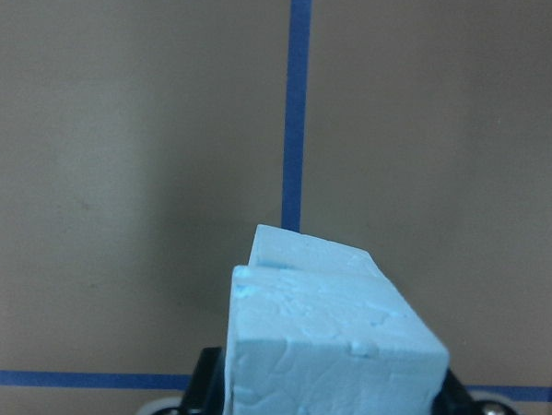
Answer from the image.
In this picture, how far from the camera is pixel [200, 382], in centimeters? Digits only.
12.7
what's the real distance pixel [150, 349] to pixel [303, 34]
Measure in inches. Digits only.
7.5
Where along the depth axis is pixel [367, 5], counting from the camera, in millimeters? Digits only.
205
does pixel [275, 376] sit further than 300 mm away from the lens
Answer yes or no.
no
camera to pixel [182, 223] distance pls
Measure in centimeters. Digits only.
22.9
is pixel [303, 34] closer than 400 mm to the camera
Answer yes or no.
yes
